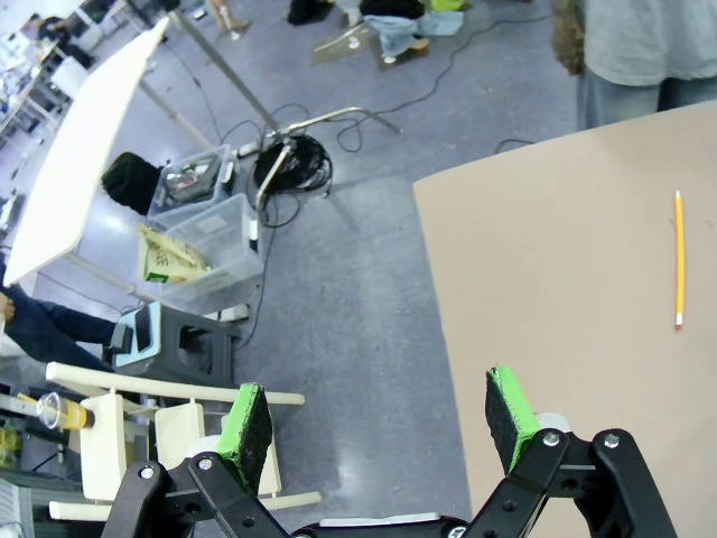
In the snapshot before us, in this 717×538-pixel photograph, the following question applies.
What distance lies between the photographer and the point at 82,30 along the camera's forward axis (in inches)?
162.78

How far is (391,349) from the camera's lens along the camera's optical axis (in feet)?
4.691

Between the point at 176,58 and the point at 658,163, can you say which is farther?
the point at 176,58

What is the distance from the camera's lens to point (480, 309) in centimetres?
45.7

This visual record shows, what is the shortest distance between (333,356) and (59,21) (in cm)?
607.5

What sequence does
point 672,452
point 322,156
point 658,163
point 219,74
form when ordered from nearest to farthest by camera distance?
point 672,452, point 658,163, point 322,156, point 219,74

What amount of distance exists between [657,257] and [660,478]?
0.830 ft

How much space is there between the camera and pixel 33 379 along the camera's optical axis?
1871mm

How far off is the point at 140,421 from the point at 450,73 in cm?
214.9

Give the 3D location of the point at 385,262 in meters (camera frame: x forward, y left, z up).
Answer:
(1.560, -0.107, 0.045)

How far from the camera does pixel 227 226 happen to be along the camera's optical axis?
1.911 m

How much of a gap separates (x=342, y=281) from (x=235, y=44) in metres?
2.429

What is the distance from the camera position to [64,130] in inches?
57.17

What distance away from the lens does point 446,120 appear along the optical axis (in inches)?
67.05

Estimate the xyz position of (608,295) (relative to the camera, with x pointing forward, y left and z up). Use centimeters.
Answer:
(40.1, -28.5, -2.4)

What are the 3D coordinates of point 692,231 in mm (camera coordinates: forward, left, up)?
(377, -414, 53)

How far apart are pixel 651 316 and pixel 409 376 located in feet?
3.460

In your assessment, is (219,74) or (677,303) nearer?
(677,303)

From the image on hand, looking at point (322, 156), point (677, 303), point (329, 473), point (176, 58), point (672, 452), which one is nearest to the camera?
point (672, 452)

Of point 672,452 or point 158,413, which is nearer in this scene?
point 672,452

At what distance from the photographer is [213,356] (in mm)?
1533

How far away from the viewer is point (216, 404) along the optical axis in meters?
1.495

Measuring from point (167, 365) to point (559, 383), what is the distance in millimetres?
1284
